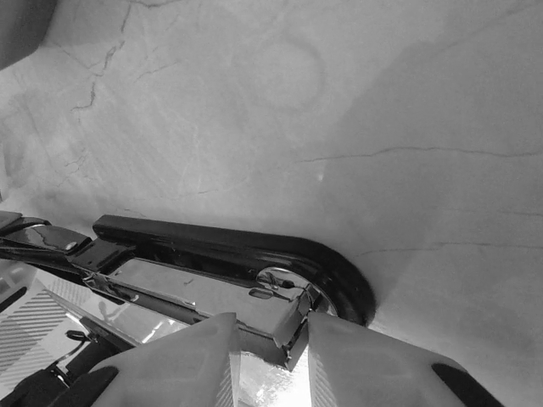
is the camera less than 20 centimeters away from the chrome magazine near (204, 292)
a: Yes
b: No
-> a
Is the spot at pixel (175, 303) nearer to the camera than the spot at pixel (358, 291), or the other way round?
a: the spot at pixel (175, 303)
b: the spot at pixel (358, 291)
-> b
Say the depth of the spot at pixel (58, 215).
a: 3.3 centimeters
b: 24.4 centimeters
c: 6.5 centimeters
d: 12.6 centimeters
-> b
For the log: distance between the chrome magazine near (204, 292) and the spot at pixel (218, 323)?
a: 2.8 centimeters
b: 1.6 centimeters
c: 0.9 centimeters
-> a
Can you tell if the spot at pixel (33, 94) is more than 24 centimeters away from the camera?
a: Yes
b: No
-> b
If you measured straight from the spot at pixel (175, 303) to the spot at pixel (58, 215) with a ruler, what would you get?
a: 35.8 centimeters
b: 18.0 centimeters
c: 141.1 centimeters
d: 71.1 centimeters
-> b
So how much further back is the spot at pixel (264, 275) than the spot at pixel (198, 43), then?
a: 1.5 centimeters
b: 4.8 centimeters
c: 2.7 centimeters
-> c
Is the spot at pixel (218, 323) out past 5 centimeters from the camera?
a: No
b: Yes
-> b
